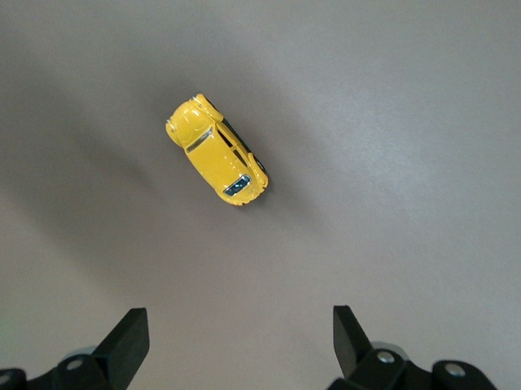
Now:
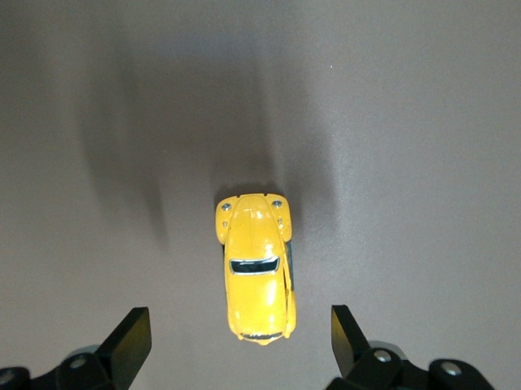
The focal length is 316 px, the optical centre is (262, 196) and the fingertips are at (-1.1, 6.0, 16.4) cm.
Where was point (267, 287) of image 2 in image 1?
[214, 147]
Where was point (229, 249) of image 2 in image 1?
[182, 143]
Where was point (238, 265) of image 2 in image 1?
[190, 147]
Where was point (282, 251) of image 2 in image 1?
[214, 123]
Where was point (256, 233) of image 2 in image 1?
[190, 122]
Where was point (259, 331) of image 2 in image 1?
[232, 180]
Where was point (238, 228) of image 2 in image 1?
[179, 126]
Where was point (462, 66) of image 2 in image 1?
out of view
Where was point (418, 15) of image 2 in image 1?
out of view
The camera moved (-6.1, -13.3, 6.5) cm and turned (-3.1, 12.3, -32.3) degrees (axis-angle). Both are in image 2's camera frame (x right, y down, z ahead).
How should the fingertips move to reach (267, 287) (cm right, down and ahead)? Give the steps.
Match in image 1: (214, 147)
Lens distortion: small
With the camera's turn undone = (214, 147) rotated by (3.1, -12.3, 32.3) degrees = (185, 89)
Shift in y = 89 − 287 = -198 px
Pixels from centre = 89 − 196 = -107 px
Depth = (focal length × move down − pixels from centre × move ahead) ÷ shift = (316 × (-13.3) − (-107) × 6.5) ÷ (-198) = (-4202.8 − (-695.5)) ÷ (-198) = -3507.3 ÷ (-198) = 17.7 cm
Right of the camera = (x − centre x) × depth ÷ focal length = (267 − 262) × 17.7 ÷ 316 = 0.3 cm
Down from the camera = (y − centre y) × depth ÷ focal length = (287 − 196) × 17.7 ÷ 316 = 5.1 cm
From the fingertips = (right, down, depth) − fingertips = (0.3, 5.1, 17.7) − (-1.1, 6.0, 16.4) = (1.4, -0.9, 1.3) cm
Between the fingers? maybe
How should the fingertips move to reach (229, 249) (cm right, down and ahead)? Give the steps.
Match in image 1: (182, 143)
Lens distortion: small
With the camera's turn undone = (182, 143) rotated by (3.1, -12.3, 32.3) degrees = (157, 65)
Shift in y = 65 − 249 = -184 px
Pixels from centre = 65 − 196 = -131 px
Depth = (focal length × move down − pixels from centre × move ahead) ÷ shift = (316 × (-13.3) − (-131) × 6.5) ÷ (-184) = (-4202.8 − (-851.5)) ÷ (-184) = -3351.3 ÷ (-184) = 18.2 cm
Right of the camera = (x − centre x) × depth ÷ focal length = (229 − 262) × 18.2 ÷ 316 = -1.9 cm
Down from the camera = (y − centre y) × depth ÷ focal length = (249 − 196) × 18.2 ÷ 316 = 3.1 cm
From the fingertips = (right, down, depth) − fingertips = (-1.9, 3.1, 18.2) − (-1.1, 6.0, 16.4) = (-0.8, -2.9, 1.8) cm
Between the fingers? no
